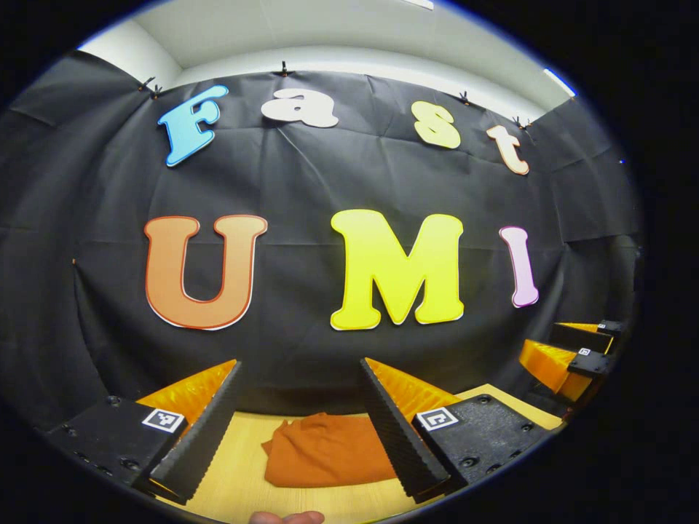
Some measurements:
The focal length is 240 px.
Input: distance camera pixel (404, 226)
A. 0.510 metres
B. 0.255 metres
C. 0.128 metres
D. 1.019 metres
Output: A.
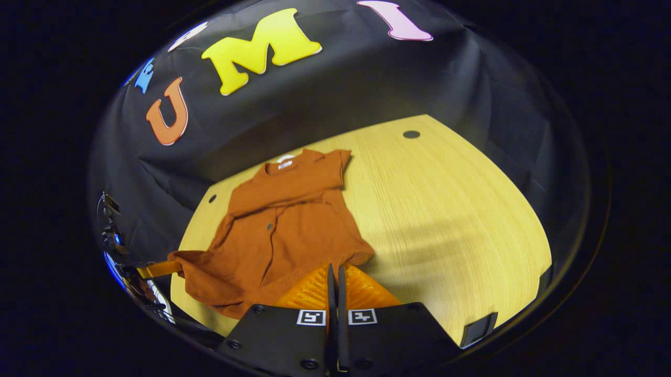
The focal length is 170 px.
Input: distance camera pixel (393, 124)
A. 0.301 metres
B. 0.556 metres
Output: B.
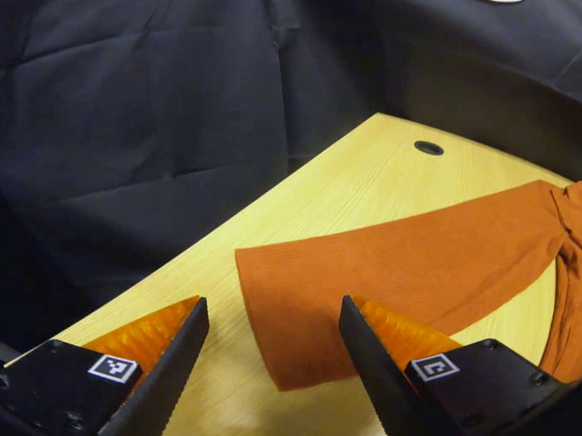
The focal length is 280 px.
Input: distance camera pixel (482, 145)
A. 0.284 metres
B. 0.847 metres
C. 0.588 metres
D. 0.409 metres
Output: D.
